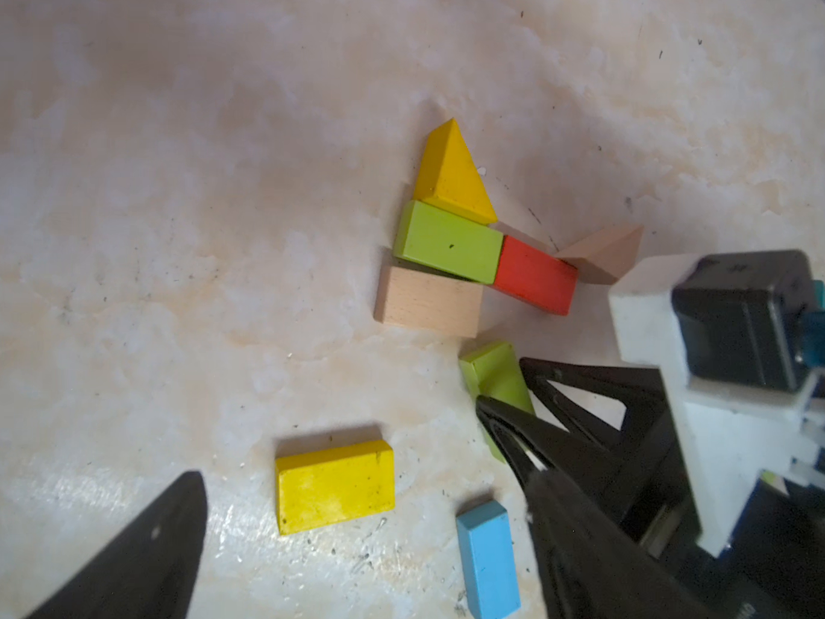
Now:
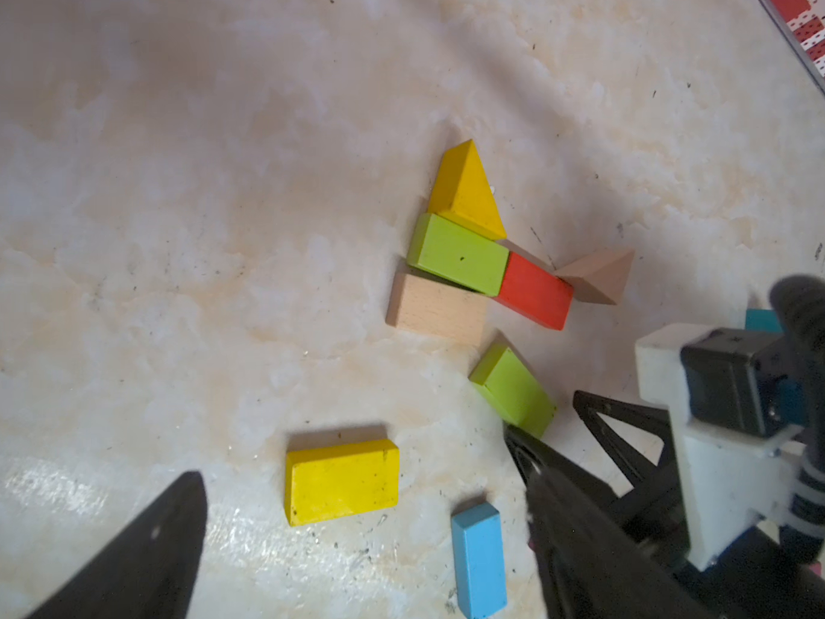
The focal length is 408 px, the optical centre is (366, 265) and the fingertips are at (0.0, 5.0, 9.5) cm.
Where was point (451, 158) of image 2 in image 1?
[434, 140]
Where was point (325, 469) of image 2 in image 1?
[314, 474]
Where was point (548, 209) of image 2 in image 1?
[546, 187]
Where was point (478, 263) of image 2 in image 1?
[470, 250]
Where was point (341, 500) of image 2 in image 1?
[334, 506]
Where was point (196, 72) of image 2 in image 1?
[155, 71]
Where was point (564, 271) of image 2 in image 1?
[566, 252]
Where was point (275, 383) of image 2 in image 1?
[258, 388]
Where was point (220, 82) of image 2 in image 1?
[181, 79]
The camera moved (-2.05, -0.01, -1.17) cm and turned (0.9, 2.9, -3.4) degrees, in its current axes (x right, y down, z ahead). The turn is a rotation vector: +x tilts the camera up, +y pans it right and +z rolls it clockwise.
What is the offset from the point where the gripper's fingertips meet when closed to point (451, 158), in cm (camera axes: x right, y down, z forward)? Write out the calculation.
Same point in image 1: (434, 140)
Lens distortion: small
Corrected for the turn = (434, 140) rotated by (-0.9, -2.9, 3.4) degrees = (420, 151)
Disparity in x = 420 - 451 = -31 px
Pixels from centre = 420 - 366 = 54 px
Depth = (focal length × move right - pixels from centre × move ahead) / disparity = (408 × (-2.05) - 54 × (-1.17)) / (-31) = (-836.4 - (-63.18)) / (-31) = -773.22 / (-31) = 24.9 cm
Right of the camera ≈ 5.2 cm
Down from the camera ≈ -6.1 cm
Offset = (right, down, depth) - fingertips = (5.2, -6.1, 24.9) - (0.0, 5.0, 9.5) = (5.2, -11.1, 15.4) cm
Between the fingers? no
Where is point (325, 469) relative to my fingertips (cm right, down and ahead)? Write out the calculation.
Same point in image 1: (314, 474)
Lens distortion: small
Corrected for the turn = (314, 474) rotated by (-0.9, -2.9, 3.4) degrees = (280, 480)
Disparity in x = 280 - 325 = -45 px
Pixels from centre = 280 - 366 = -86 px
Depth = (focal length × move right - pixels from centre × move ahead) / disparity = (408 × (-2.05) - (-86) × (-1.17)) / (-45) = (-836.4 - 100.62) / (-45) = -937.02 / (-45) = 20.8 cm
Right of the camera ≈ -2.1 cm
Down from the camera ≈ 9.8 cm
Offset = (right, down, depth) - fingertips = (-2.1, 9.8, 20.8) - (0.0, 5.0, 9.5) = (-2.1, 4.8, 11.3) cm
Between the fingers? no
